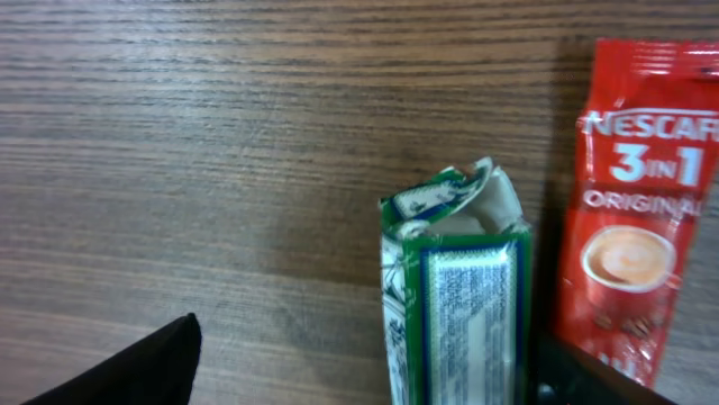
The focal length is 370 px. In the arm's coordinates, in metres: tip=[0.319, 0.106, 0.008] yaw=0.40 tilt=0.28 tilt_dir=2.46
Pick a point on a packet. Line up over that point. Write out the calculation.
Packet: pixel (647, 124)
Going straight down, the gripper lands at: (364, 301)
Error right in the image ≈ 0.067 m
Error up in the image ≈ 0.054 m
Image right, in the arm's axes = (cos(yaw), sin(yaw)) = (cos(0.40), sin(0.40)) = (0.921, 0.389)
Image up, in the arm's axes = (-sin(yaw), cos(yaw)) = (-0.389, 0.921)
Move = error right · image right + error up · image up = 0.067 · (0.921, 0.389) + 0.054 · (-0.389, 0.921) = (0.041, 0.076) m
New position = tip + move = (0.319, 0.106) + (0.041, 0.076) = (0.360, 0.182) m
Length of the move = √(0.041² + 0.076²) = 0.086 m
Lined up already (within 0.02 m)? 0.086 ≥ 0.02, so no
